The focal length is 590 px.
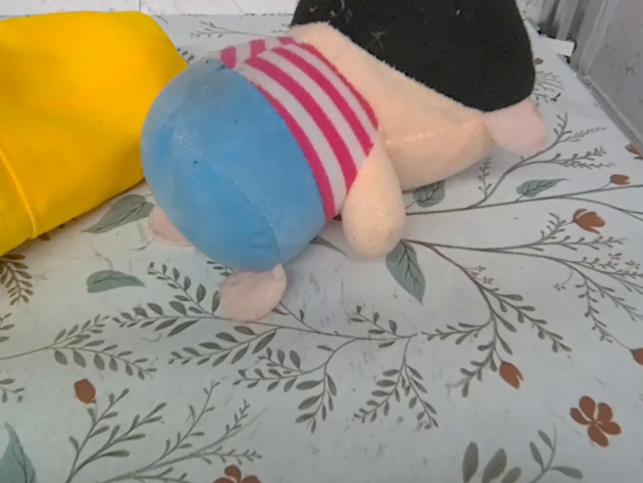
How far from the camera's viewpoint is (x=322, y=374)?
0.22 m

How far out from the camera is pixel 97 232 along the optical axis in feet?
0.85

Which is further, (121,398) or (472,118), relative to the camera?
(472,118)

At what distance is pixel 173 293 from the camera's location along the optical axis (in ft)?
0.78

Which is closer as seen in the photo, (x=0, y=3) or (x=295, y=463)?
(x=295, y=463)

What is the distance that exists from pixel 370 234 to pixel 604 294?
107 millimetres

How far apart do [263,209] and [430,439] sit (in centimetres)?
9.4

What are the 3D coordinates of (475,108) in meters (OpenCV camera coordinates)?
(0.062, -0.050, 0.237)

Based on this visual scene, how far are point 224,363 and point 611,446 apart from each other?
0.454ft

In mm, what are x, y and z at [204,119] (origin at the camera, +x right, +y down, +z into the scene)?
(-41, -40, 206)

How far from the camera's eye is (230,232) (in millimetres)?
216

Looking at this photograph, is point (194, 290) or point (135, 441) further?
point (194, 290)

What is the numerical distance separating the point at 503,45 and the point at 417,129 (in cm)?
4.9

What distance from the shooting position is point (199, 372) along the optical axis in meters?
0.21

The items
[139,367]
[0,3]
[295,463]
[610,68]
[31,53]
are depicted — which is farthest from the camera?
[610,68]

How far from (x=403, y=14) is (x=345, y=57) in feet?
0.09

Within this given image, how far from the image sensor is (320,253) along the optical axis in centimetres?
25.9

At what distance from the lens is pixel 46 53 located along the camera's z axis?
10.96 inches

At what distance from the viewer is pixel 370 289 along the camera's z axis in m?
0.25

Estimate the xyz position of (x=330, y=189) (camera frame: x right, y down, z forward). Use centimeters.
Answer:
(0.3, -1.9, 22.1)

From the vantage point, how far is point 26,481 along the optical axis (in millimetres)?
183

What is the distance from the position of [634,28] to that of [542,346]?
0.30 metres

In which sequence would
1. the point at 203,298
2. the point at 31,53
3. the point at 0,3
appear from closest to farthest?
the point at 203,298 < the point at 31,53 < the point at 0,3
